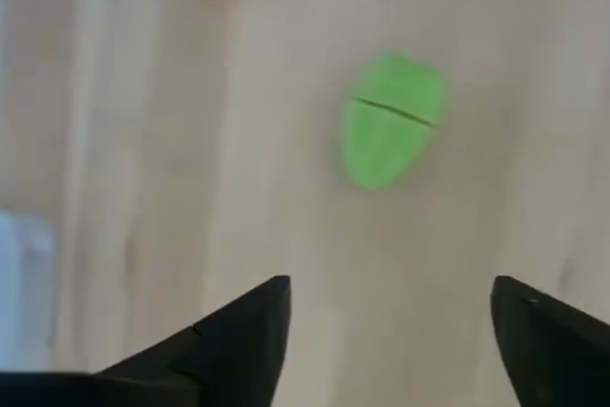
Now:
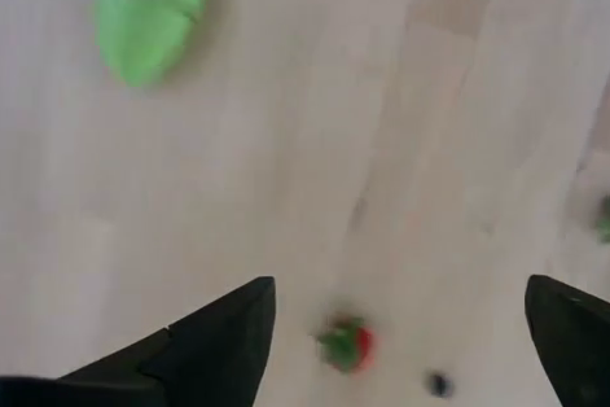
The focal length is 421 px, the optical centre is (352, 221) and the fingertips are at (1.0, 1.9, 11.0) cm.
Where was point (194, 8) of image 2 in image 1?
[431, 121]
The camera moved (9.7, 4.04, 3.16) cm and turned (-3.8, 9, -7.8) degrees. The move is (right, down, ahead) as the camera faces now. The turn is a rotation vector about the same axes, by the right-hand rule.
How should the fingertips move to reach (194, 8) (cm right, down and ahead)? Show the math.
Same point in image 1: (431, 121)
Lens distortion: small
With the camera's turn undone = (431, 121) rotated by (3.8, -9, 7.8) degrees = (380, 101)
Shift in x = 380 − 194 = 186 px
Pixels from centre = 380 − 352 = 28 px
Depth = (focal length × move right − pixels from centre × move ahead) / shift = (421 × 9.7 − 28 × 3.16) / 186 = (4083.7 − 88.48) / 186 = 3995.22 / 186 = 21.5 cm
Right of the camera = (x − centre x) × depth / focal length = (194 − 352) × 21.5 / 421 = -8.1 cm
Down from the camera = (y − centre y) × depth / focal length = (8 − 221) × 21.5 / 421 = -10.9 cm
Offset = (right, down, depth) − fingertips = (-8.1, -10.9, 21.5) − (1.0, 1.9, 11.0) = (-9.1, -12.8, 10.5) cm
Between the fingers? no
